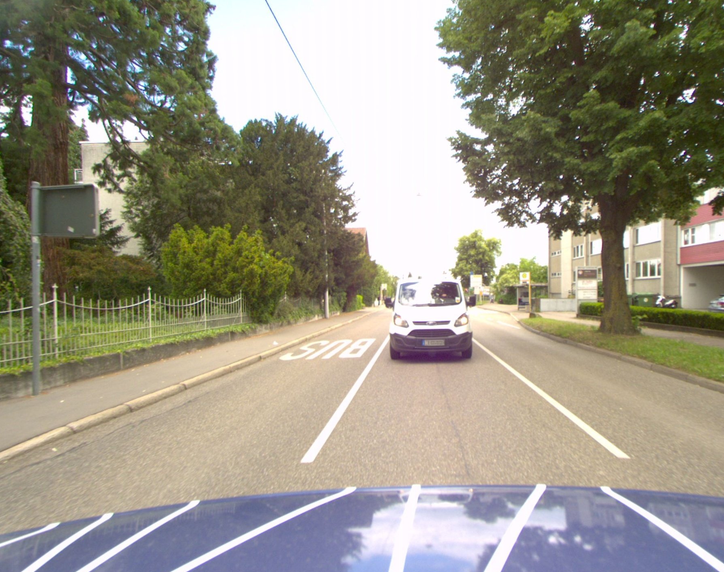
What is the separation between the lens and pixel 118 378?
26.8ft

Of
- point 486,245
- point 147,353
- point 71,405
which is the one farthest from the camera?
point 486,245

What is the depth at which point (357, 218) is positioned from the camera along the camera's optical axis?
91.8 ft

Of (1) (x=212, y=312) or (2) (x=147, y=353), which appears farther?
(1) (x=212, y=312)

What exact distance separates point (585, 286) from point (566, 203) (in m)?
10.6

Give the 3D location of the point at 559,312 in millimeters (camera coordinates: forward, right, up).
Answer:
(25828, 14914, -2017)

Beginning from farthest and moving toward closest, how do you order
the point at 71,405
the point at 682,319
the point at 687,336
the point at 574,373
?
the point at 682,319 > the point at 687,336 > the point at 574,373 > the point at 71,405

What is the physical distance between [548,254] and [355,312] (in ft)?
125

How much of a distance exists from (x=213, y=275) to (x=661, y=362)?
13508 millimetres

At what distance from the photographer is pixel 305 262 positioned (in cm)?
2021

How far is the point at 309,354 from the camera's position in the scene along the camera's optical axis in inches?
449

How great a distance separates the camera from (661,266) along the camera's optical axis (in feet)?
94.8

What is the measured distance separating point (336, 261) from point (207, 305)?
1592cm

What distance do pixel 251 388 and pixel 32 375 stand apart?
3.10m

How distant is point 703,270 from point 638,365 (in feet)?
96.8

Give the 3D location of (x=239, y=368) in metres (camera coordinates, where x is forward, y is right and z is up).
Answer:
(9.04, -2.76, -1.93)

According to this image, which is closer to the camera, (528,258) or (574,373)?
(574,373)

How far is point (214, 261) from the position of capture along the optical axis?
1434 cm

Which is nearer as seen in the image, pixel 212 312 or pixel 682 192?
pixel 682 192

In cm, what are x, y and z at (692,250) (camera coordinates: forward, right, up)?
(2587, 2631, 285)

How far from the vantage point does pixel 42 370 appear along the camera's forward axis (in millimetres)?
6903

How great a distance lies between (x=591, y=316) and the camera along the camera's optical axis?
63.2 ft

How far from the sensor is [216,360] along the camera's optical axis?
1007 cm
